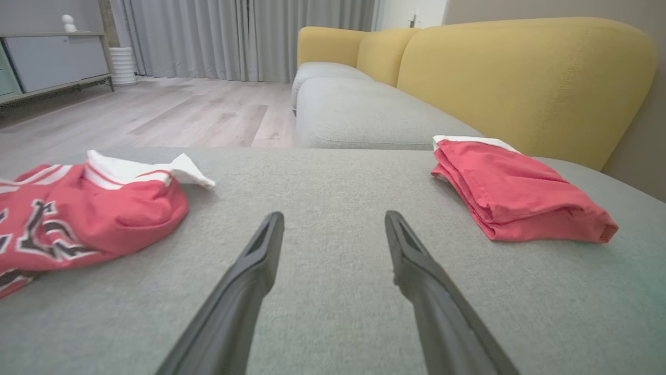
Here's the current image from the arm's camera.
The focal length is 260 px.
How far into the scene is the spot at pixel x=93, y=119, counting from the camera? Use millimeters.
Looks like 1634 millimeters.
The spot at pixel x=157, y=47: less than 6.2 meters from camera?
Yes.
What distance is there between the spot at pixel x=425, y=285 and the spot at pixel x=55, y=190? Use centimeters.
It's about 30.4 centimeters.
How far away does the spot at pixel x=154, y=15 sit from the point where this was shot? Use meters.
I'd estimate 2.899 meters.
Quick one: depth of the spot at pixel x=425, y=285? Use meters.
Its depth is about 0.070 meters.
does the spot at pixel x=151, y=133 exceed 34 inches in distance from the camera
Yes.
